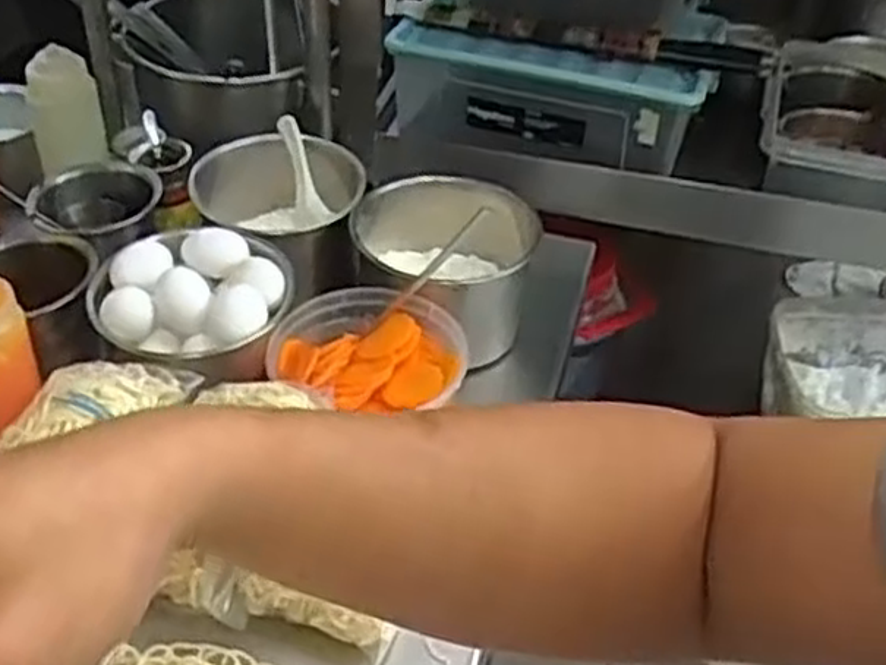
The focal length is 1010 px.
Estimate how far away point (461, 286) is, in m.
0.814
